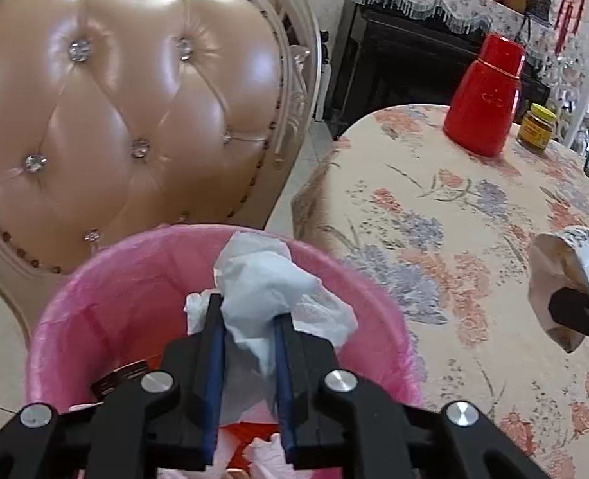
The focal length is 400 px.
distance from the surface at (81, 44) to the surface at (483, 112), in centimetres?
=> I get 67.7 centimetres.
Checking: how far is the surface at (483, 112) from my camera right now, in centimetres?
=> I'd estimate 67.0 centimetres.
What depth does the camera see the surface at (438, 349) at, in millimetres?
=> Maybe 314 millimetres.
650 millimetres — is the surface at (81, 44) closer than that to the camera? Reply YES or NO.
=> YES
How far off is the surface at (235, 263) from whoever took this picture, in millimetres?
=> The camera is 129 millimetres from the surface at (235, 263).
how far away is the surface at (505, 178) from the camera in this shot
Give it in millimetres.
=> That's 660 millimetres.
